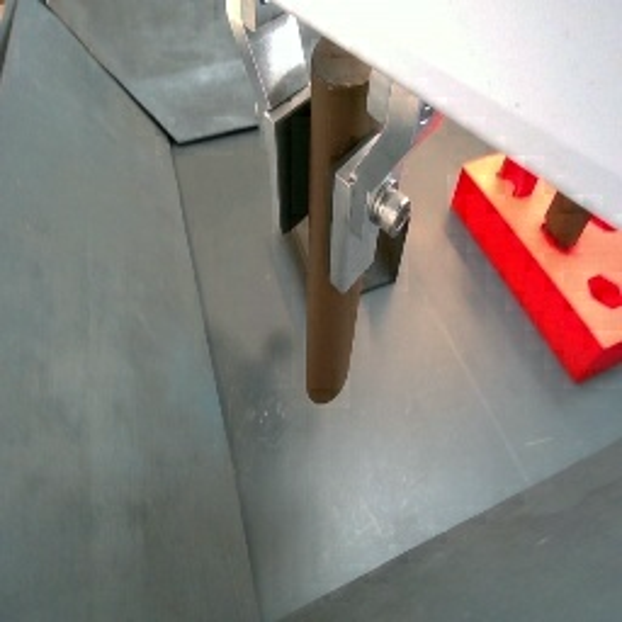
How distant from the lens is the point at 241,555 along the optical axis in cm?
29.3

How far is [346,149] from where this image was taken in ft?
0.40

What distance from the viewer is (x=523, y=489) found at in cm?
33.5

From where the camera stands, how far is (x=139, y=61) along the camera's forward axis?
557mm

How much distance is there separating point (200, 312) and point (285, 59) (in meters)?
0.31

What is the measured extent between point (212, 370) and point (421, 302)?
241mm

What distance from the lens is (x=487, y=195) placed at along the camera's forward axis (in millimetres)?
455

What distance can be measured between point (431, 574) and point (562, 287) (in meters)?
0.26

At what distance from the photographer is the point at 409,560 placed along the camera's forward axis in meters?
0.30

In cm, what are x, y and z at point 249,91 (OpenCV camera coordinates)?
(-8.6, -25.9, 59.3)

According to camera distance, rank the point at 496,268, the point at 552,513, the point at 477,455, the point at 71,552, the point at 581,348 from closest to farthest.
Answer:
the point at 71,552, the point at 552,513, the point at 477,455, the point at 581,348, the point at 496,268

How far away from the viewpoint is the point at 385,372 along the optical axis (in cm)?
39.2

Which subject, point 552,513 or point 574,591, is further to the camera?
point 552,513

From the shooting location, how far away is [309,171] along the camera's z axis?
5.46 inches

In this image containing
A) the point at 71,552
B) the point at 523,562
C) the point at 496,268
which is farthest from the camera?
the point at 496,268

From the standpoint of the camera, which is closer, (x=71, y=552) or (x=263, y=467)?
(x=71, y=552)

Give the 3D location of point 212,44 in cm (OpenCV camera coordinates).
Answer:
(-14.0, -30.6, 57.7)

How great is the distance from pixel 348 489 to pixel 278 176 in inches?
9.96

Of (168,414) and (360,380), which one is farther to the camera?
(360,380)

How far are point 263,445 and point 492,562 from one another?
0.20 m

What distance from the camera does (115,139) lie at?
18.39 inches

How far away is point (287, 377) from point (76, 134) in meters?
0.31

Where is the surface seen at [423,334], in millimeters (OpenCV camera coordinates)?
(132, 19, 416)
